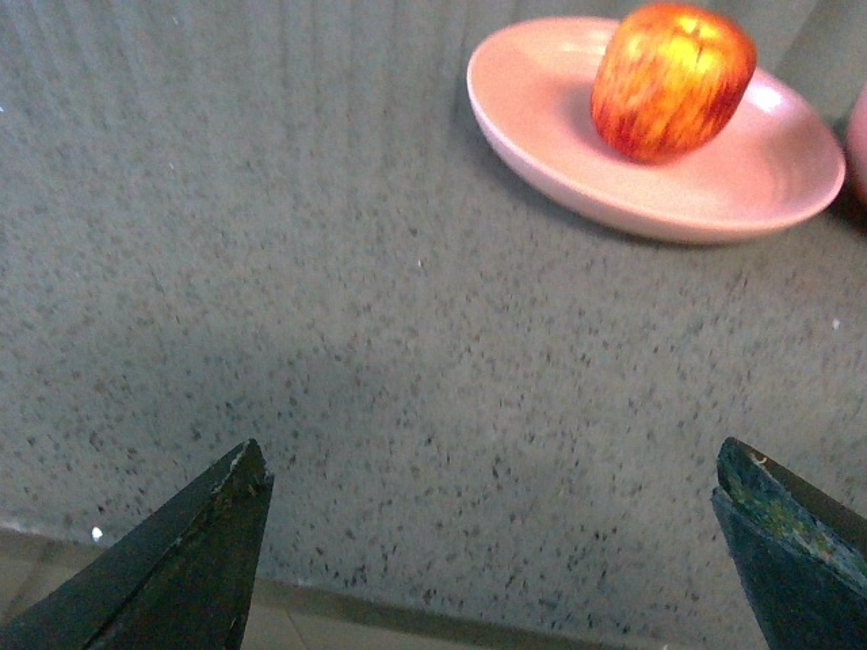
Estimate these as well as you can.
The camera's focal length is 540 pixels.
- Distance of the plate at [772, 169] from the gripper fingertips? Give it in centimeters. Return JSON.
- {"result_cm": 27.7}
